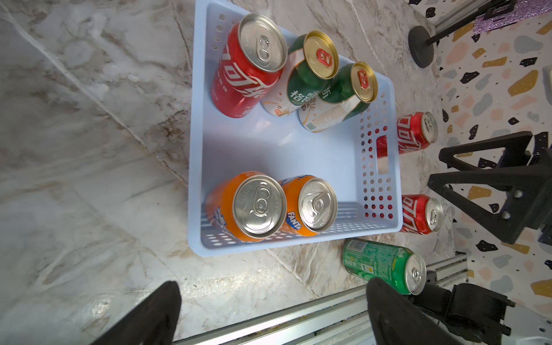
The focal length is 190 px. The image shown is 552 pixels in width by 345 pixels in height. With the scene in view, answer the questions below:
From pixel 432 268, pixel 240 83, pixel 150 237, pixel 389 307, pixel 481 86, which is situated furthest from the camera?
pixel 481 86

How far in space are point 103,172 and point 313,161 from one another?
0.294 m

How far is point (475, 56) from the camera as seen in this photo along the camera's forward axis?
60.9 cm

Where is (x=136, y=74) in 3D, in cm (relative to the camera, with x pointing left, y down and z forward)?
(16.5, -12.0, 23.5)

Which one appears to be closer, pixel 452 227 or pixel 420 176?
pixel 420 176

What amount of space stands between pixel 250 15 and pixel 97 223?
10.02 inches

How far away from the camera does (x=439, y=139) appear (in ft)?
1.962

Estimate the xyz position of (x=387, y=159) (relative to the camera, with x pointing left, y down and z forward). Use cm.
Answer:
(-20.5, -3.4, 34.5)

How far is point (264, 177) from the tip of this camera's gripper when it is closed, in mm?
99

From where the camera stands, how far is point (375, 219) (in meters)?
0.357

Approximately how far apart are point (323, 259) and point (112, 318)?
299 millimetres

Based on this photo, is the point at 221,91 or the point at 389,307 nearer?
the point at 389,307

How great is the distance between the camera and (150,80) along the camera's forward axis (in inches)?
9.49

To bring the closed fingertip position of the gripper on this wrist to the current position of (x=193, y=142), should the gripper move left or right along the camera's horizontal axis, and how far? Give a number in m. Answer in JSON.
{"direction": "left", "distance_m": 0.075}

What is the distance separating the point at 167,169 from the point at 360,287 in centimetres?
40.4

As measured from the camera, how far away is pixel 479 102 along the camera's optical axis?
1.972 ft

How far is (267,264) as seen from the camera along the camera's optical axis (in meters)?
0.296

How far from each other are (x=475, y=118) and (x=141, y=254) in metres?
0.918

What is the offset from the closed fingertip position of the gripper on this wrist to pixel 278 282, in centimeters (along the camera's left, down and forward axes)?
(-1.0, 10.0, 20.7)

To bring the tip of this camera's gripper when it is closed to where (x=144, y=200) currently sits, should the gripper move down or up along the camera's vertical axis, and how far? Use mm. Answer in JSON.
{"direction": "up", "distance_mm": 27}

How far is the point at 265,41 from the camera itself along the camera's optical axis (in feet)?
0.624

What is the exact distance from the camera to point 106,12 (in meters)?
0.226

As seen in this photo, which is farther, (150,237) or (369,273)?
(369,273)

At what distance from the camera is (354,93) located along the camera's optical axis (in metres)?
0.245

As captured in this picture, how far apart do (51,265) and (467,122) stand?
984mm

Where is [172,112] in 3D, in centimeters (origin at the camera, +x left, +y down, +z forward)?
(13.0, -8.2, 25.0)

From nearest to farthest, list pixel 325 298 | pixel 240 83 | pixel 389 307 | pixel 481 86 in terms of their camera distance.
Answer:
pixel 389 307, pixel 240 83, pixel 325 298, pixel 481 86
